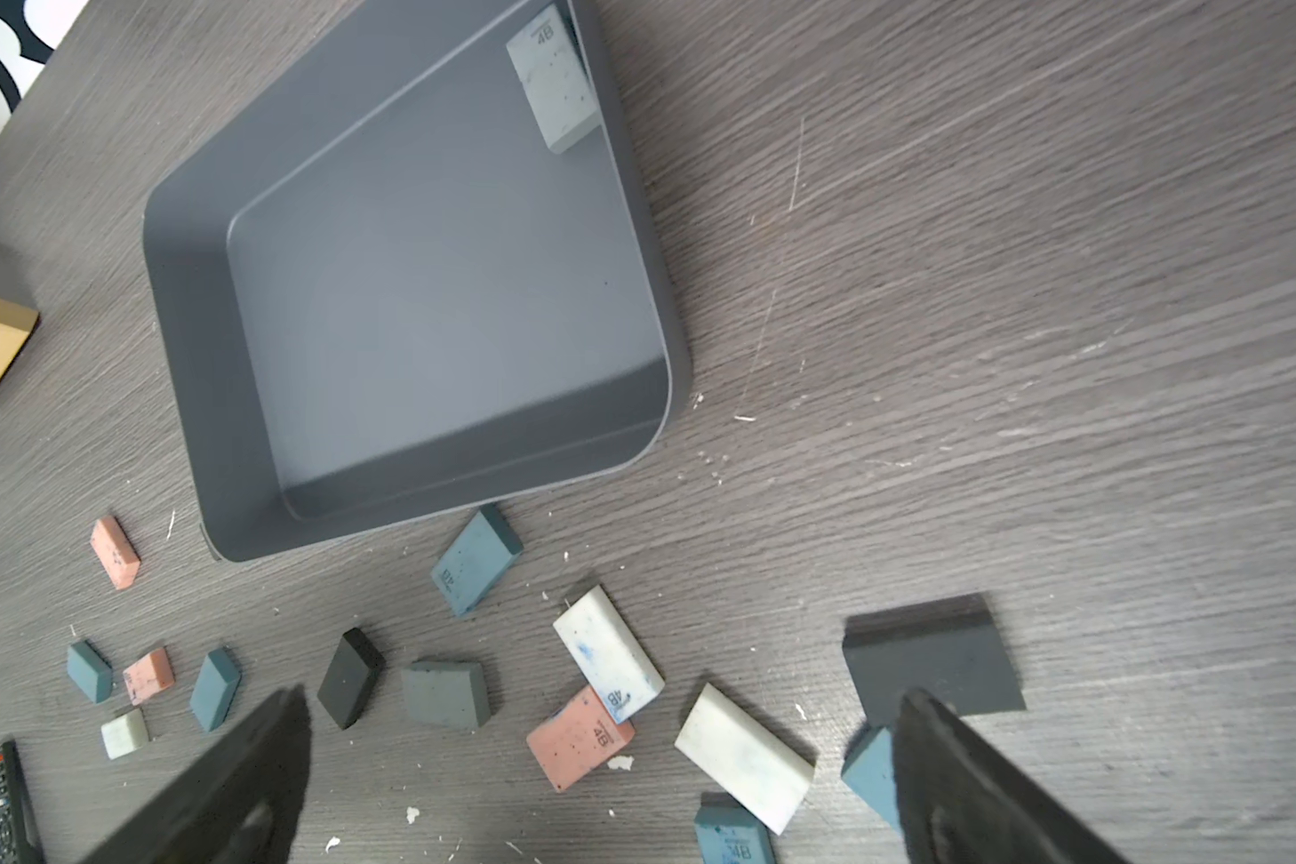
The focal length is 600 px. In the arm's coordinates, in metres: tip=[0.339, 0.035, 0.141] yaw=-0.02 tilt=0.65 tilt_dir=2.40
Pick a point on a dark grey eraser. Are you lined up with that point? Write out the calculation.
Dark grey eraser: at (934, 647)
Spot straight below the gripper: (802, 516)
Error right in the picture ≈ 0.043 m
Error up in the picture ≈ -0.031 m
Picture right, in the arm's axes = (cos(yaw), sin(yaw)) = (cos(-0.02), sin(-0.02)) = (1.000, -0.020)
Picture up, in the arm's axes = (-sin(yaw), cos(yaw)) = (0.020, 1.000)
Move = error right × picture right + error up × picture up = 0.043 × (1.000, -0.020) + (-0.031) × (0.020, 1.000) = (0.042, -0.032) m
Target = tip + move = (0.339, 0.035) + (0.042, -0.032) = (0.381, 0.003) m
Distance to move = √(0.042² + (-0.032)²) = 0.053 m
Lined up (within 0.02 m)? 0.053 ≥ 0.02, so no
